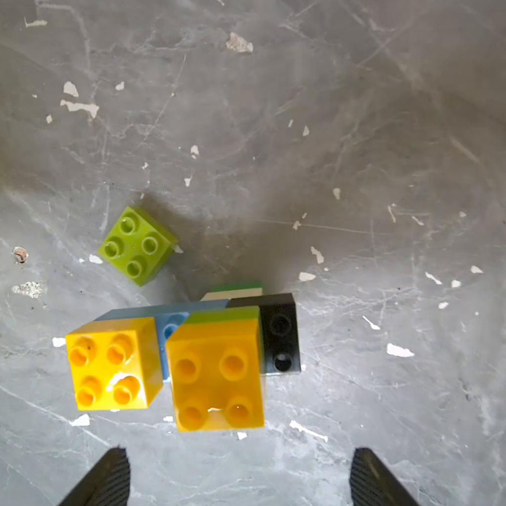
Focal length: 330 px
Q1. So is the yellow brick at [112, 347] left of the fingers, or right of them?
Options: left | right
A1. left

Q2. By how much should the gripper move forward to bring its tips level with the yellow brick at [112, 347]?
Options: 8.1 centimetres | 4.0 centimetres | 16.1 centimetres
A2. 4.0 centimetres

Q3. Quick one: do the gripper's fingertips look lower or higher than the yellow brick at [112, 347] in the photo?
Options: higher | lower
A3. lower

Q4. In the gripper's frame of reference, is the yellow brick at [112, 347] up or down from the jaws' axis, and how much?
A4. Up: 0.7 centimetres

